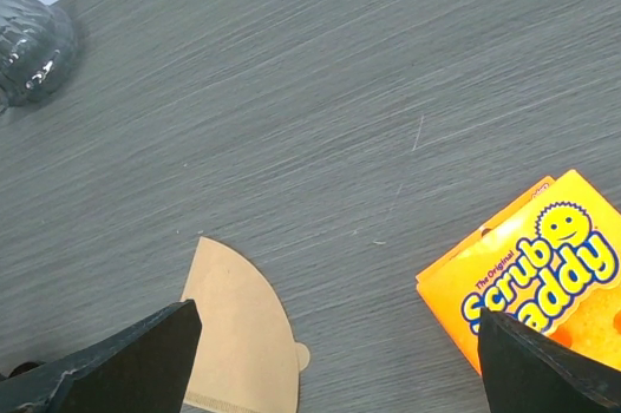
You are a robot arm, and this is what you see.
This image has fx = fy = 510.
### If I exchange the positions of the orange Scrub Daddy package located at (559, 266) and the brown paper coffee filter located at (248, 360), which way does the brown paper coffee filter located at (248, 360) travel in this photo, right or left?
Right

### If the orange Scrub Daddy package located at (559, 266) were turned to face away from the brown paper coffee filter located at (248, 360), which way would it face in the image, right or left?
Right

